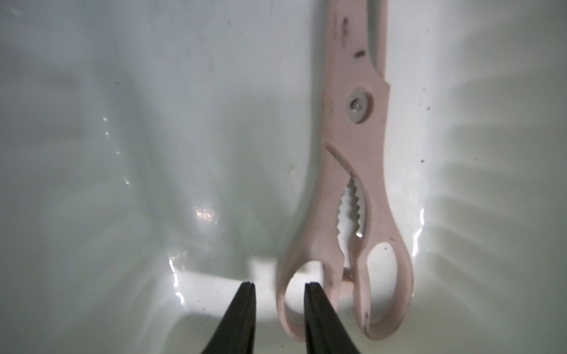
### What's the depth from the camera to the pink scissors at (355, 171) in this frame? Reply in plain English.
The camera sees the pink scissors at (355, 171) at a depth of 8.5 centimetres.

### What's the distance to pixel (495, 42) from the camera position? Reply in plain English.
In this image, the depth of pixel (495, 42) is roughly 7.1 centimetres.

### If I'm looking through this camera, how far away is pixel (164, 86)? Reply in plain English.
From where the picture was taken, pixel (164, 86) is about 7.1 centimetres away.

